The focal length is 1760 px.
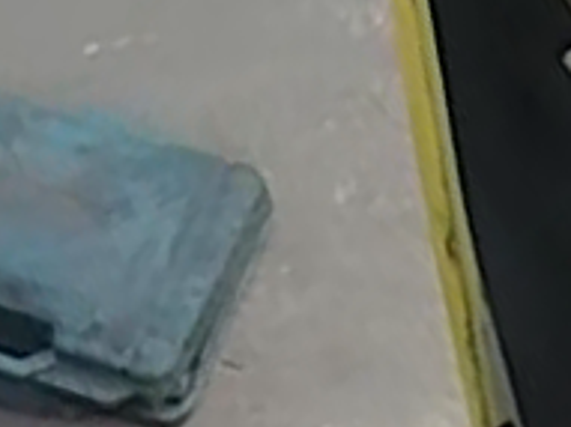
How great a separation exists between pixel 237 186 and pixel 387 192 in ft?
0.373

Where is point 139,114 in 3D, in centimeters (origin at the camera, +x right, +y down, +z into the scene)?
(-9.7, -6.6, 117.3)

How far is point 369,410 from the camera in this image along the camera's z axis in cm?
107.2

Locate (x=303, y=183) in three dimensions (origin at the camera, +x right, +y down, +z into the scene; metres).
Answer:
(0.011, -0.019, 1.144)

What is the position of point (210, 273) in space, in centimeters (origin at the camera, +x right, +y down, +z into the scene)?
(-4.4, 3.6, 105.0)

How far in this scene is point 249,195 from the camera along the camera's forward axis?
42.40 inches

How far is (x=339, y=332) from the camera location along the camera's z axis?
109.2cm

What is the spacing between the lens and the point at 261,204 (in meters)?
1.079

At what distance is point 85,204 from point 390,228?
0.656 ft

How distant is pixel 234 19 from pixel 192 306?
0.277 meters

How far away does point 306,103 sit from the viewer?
1.181m

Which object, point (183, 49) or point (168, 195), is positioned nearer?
point (168, 195)

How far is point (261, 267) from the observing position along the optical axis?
3.636 feet

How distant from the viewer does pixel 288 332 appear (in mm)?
1086

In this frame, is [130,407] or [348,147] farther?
[348,147]

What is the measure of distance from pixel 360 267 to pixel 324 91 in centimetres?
13.6

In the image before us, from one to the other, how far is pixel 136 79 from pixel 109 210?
0.165 metres

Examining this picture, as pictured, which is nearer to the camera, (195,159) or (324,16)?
(195,159)

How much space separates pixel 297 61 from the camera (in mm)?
1206

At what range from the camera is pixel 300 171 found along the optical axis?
1.149 m

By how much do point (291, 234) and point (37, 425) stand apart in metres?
0.206
